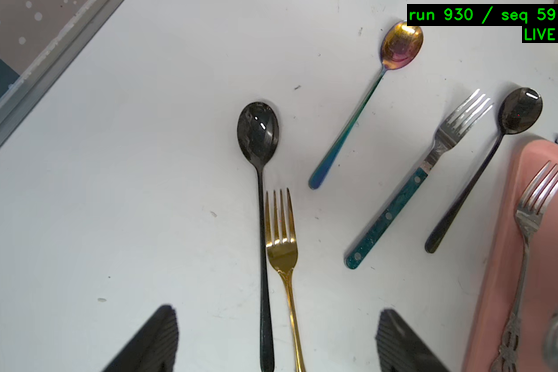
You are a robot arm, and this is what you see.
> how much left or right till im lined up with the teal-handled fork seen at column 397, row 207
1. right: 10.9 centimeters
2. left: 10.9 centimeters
1
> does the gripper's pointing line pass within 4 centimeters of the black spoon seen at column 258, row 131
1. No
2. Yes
2
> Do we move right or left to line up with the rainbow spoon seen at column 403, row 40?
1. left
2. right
2
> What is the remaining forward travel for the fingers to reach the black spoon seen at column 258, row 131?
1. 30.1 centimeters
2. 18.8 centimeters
2
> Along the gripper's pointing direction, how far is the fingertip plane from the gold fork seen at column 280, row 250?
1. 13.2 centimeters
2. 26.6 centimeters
1
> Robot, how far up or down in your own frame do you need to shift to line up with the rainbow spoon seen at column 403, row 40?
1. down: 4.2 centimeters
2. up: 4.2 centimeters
2
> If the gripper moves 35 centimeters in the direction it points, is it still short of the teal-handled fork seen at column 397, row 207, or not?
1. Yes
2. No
2
